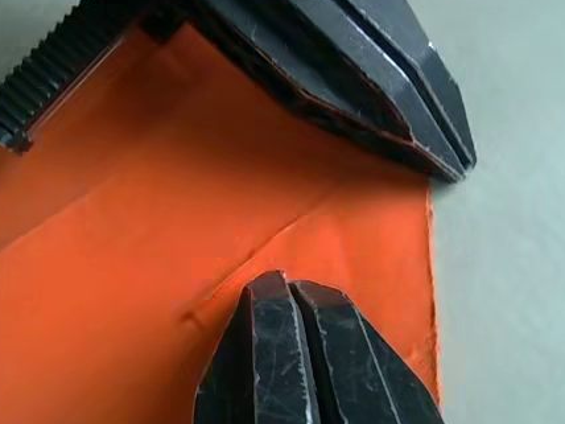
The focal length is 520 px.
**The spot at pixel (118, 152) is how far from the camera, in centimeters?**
It's roughly 12.6 centimeters from the lens.

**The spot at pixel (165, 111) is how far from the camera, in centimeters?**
It's roughly 13.0 centimeters from the lens.

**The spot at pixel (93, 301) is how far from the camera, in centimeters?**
It's roughly 10.3 centimeters from the lens.

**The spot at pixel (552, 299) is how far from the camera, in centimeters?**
It's roughly 10.7 centimeters from the lens.

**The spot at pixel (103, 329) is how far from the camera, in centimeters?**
It's roughly 10.0 centimeters from the lens.

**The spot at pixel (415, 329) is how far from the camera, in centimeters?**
It's roughly 10.3 centimeters from the lens.

